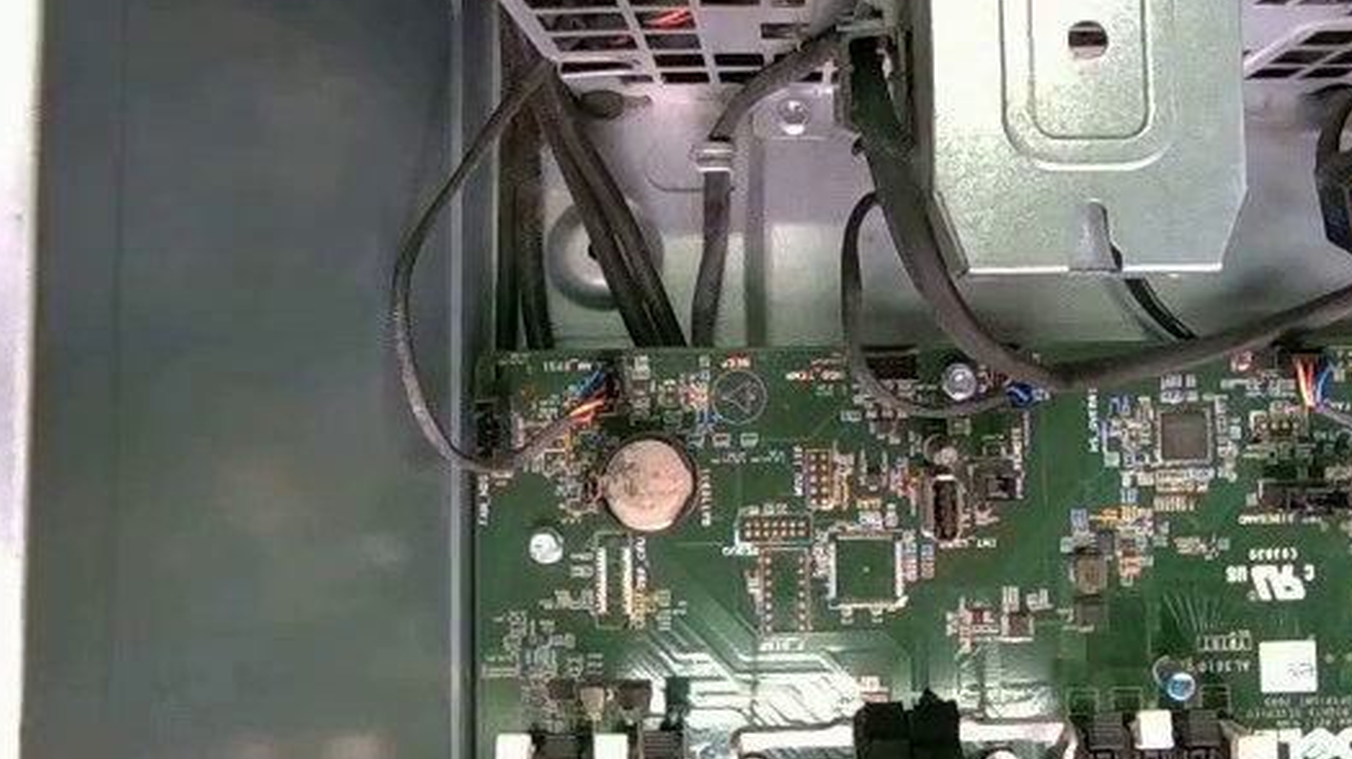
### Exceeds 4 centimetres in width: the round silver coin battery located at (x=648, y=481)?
no

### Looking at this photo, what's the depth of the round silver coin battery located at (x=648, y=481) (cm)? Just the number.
22.6

